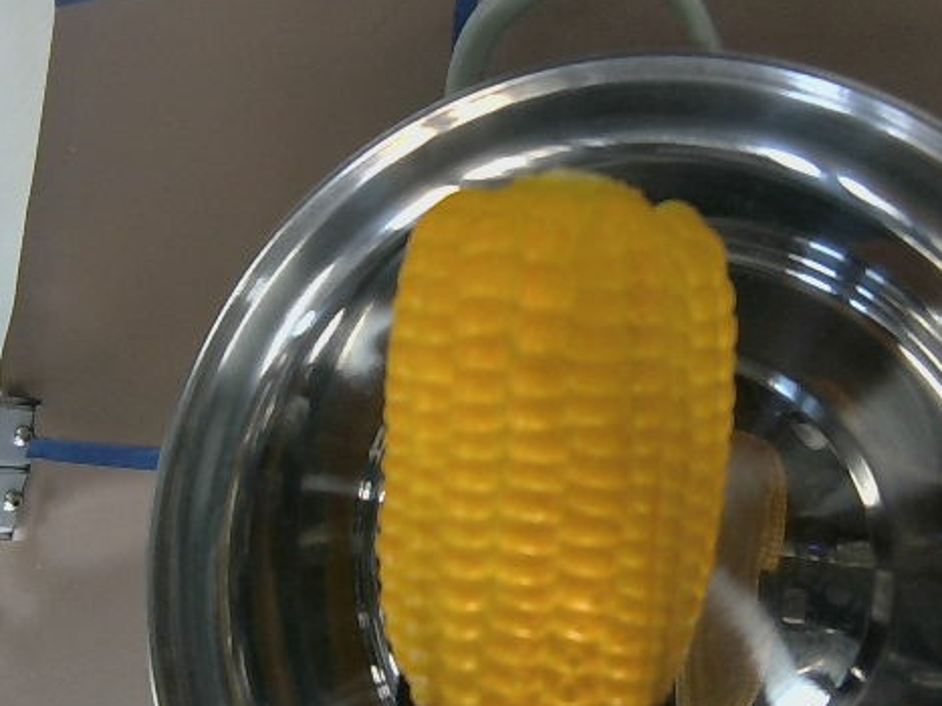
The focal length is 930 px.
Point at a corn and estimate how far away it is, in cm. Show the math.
Pixel: (559, 416)
Endpoints: (382, 518), (714, 533)
Apparent size = √((714 − 382)² + (533 − 518)²) = 332 px
Real size ≈ 5.0 cm
Depth = focal length × real size ÷ apparent size = 930 × 5.0 ÷ 332 = 14.0 cm
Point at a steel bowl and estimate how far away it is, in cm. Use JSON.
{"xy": [940, 301], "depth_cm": 23.4}
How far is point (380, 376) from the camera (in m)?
0.298
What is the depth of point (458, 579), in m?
0.134
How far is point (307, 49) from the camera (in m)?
0.430
